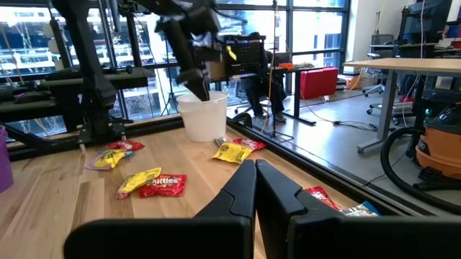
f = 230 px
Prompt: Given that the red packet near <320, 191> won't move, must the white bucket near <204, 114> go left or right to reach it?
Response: right

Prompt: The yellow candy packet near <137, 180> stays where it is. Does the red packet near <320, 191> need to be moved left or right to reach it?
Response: left

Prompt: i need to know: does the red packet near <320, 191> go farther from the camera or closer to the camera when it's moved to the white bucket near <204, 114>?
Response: farther

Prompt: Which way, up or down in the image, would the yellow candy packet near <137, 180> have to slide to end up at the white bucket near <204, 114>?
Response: up

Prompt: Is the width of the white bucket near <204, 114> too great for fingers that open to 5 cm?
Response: Yep

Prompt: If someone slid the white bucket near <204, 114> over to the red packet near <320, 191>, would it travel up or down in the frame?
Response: down

